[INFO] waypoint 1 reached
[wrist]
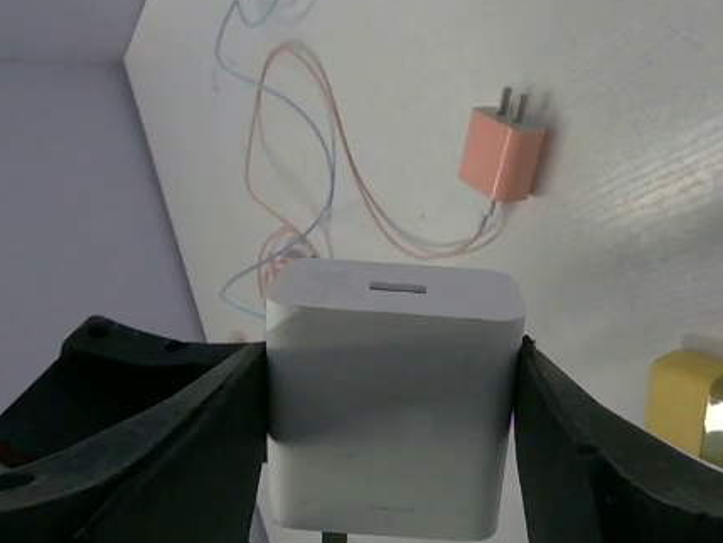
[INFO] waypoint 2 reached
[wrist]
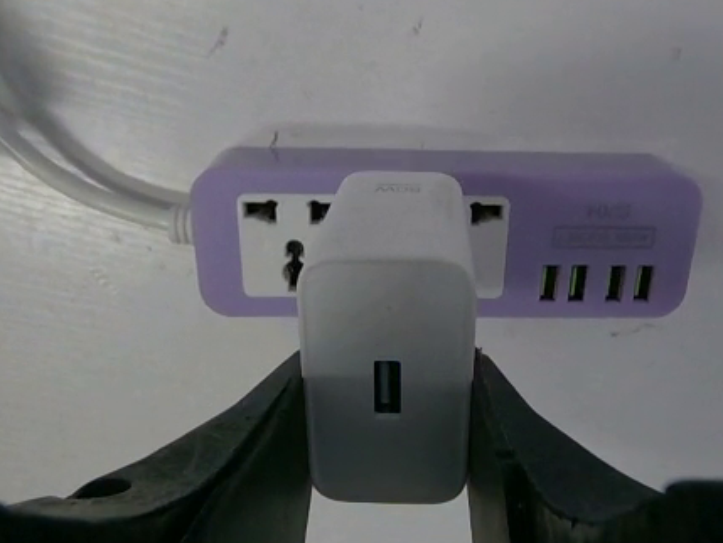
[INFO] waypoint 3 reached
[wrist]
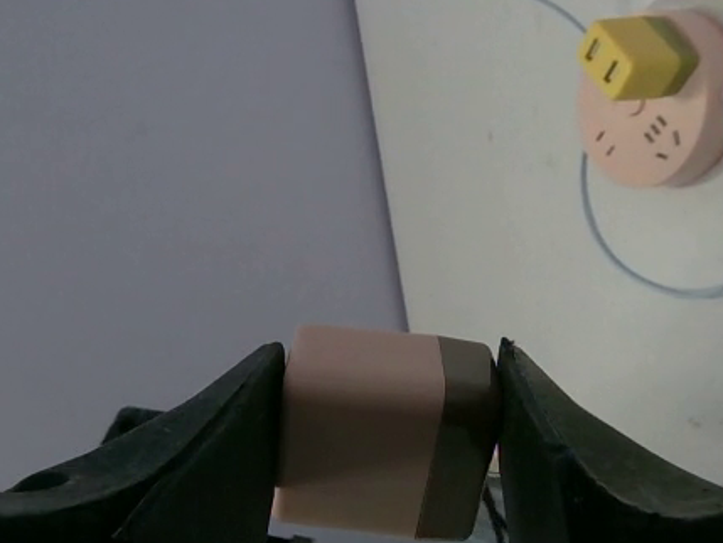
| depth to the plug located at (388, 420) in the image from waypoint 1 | 5.4 inches |
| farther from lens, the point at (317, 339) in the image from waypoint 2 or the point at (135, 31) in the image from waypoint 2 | The point at (135, 31) in the image from waypoint 2 |
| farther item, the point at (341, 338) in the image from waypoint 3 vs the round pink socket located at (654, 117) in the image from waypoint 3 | The round pink socket located at (654, 117) in the image from waypoint 3 |
